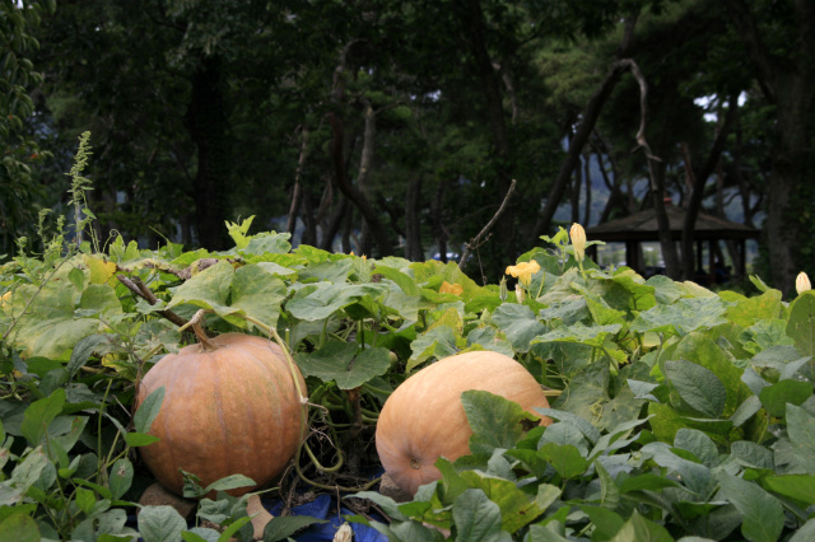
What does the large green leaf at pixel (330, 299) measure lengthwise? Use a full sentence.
The actual length of the large green leaf at pixel (330, 299) is close to 0.28 meters.

